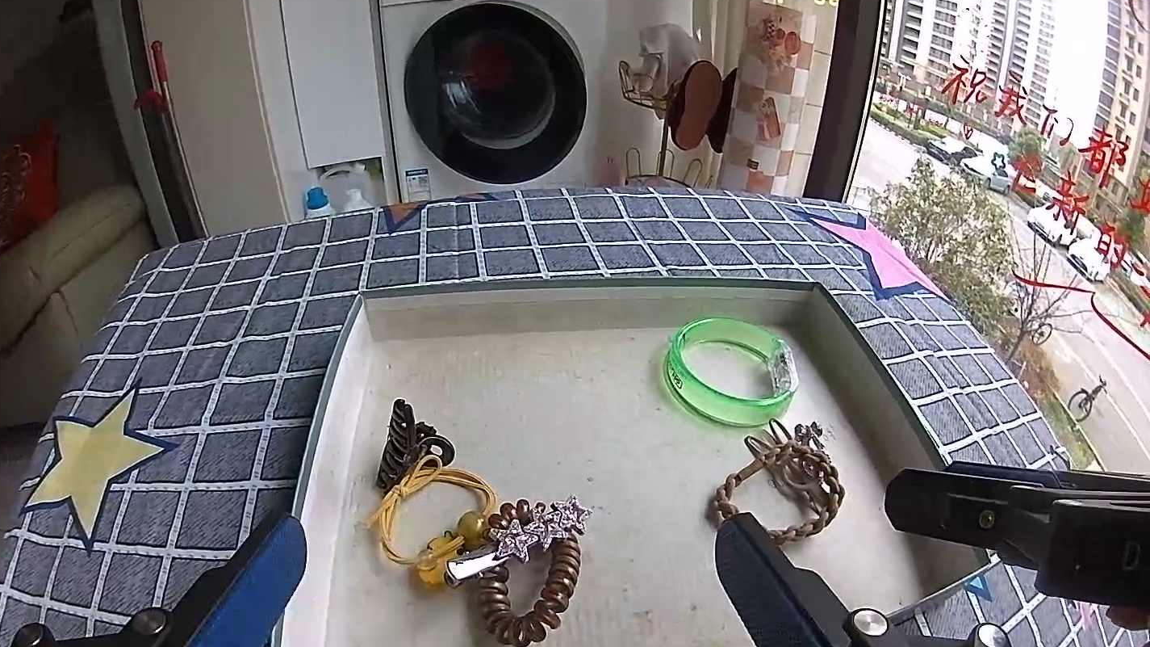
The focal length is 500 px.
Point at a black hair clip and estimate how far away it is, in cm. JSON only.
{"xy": [412, 439], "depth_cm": 20.6}
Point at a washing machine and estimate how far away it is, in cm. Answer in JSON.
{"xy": [493, 37], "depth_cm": 101.4}
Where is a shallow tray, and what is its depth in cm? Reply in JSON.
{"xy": [542, 380], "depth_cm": 26.2}
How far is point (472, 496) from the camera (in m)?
0.212
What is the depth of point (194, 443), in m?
0.238
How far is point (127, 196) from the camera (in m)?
0.895
